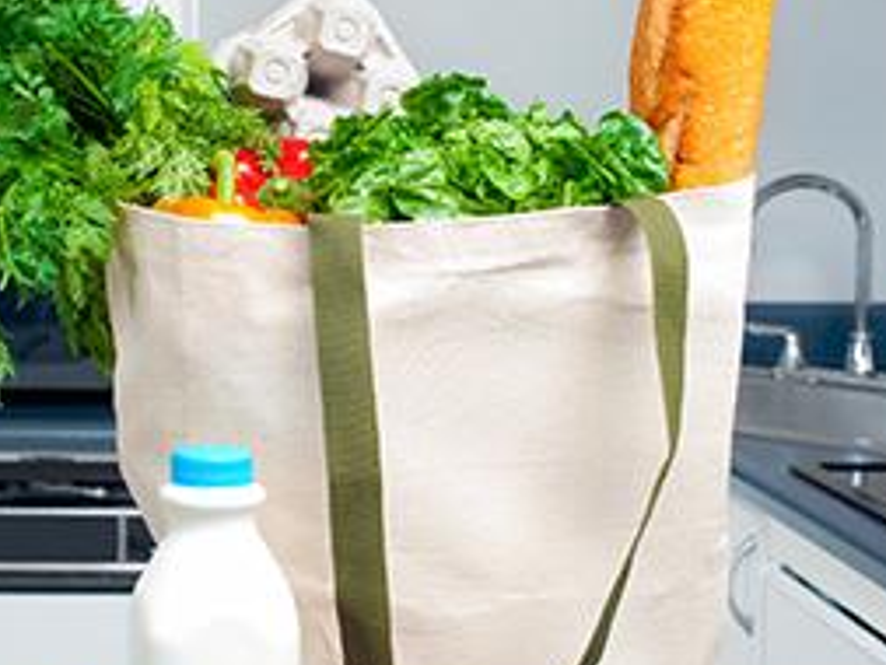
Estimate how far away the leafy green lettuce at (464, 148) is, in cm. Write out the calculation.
Opposite edges: (307, 177), (663, 157)
True span ≈ 14.6 cm
Span in the image = √((663 - 307)² + (177 - 157)²) = 357 px
Focal length ≈ 2310 px
Distance from the camera = focal length × true span / span in the image = 2310 × 14.6 / 357 = 94.5 cm
